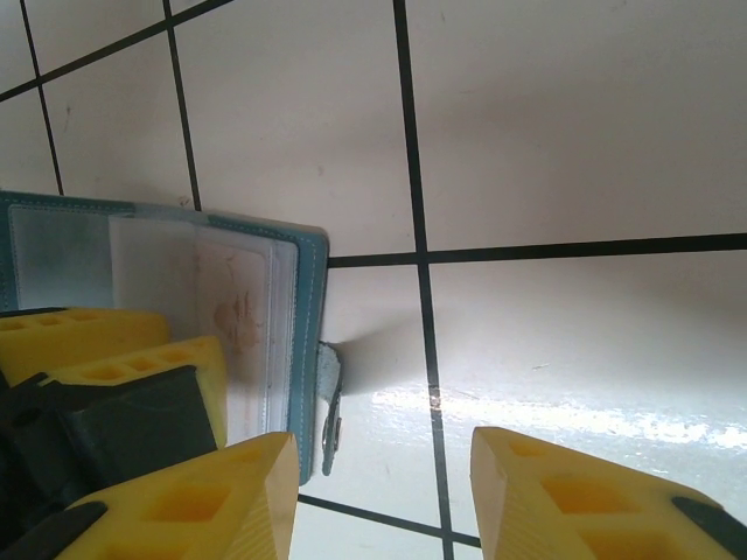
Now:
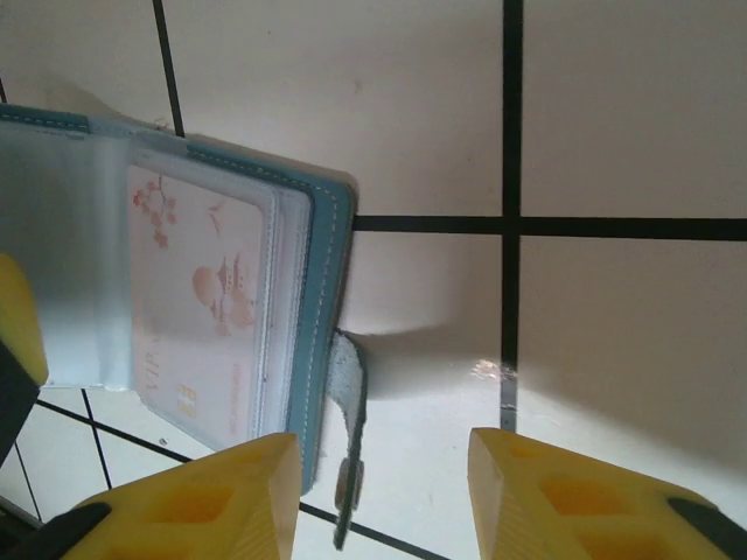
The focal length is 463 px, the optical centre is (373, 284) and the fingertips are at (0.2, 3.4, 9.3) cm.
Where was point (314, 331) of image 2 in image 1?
[304, 344]
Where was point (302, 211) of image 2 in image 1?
[292, 256]
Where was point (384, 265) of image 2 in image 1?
[346, 291]
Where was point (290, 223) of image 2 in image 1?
[284, 265]
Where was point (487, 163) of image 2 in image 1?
[404, 218]
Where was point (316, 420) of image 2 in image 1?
[310, 417]
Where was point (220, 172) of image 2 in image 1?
[232, 233]
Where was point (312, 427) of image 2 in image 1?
[306, 421]
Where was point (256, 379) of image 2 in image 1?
[263, 387]
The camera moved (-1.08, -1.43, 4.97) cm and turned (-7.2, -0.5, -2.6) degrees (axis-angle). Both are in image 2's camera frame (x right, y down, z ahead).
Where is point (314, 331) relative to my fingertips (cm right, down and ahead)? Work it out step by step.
In image 1: (304, 344)
Lens distortion: small
Without the rotation = (304, 344) rotated by (7.2, 0.5, 2.6) degrees = (307, 282)
Disparity in y = 282 - 331 = -49 px
Pixels from centre = 282 - 284 = -2 px
Depth = (focal length * move down - pixels from centre * move ahead) / disparity = (463 * (-1.43) - (-2) * 4.97) / (-49) = (-662.09 - (-9.94)) / (-49) = -652.15 / (-49) = 13.3 cm
Right of the camera = (x - centre x) * depth / focal length = (314 - 373) * 13.3 / 463 = -1.7 cm
Down from the camera = (y - centre y) * depth / focal length = (331 - 284) * 13.3 / 463 = 1.4 cm
From the fingertips = (right, down, depth) - fingertips = (-1.7, 1.4, 13.3) - (0.2, 3.4, 9.3) = (-1.9, -2.0, 4.0) cm
Between the fingers? no
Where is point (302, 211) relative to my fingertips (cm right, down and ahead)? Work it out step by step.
In image 1: (292, 256)
Lens distortion: small
Without the rotation = (292, 256) rotated by (7.2, 0.5, 2.6) degrees = (298, 193)
Disparity in y = 193 - 211 = -18 px
Pixels from centre = 193 - 284 = -91 px
Depth = (focal length * move down - pixels from centre * move ahead) / disparity = (463 * (-1.43) - (-91) * 4.97) / (-18) = (-662.09 - (-452.27)) / (-18) = -209.82 / (-18) = 11.7 cm
Right of the camera = (x - centre x) * depth / focal length = (302 - 373) * 11.7 / 463 = -1.8 cm
Down from the camera = (y - centre y) * depth / focal length = (211 - 284) * 11.7 / 463 = -1.8 cm
From the fingertips = (right, down, depth) - fingertips = (-1.8, -1.8, 11.7) - (0.2, 3.4, 9.3) = (-2.0, -5.2, 2.4) cm
Between the fingers? no
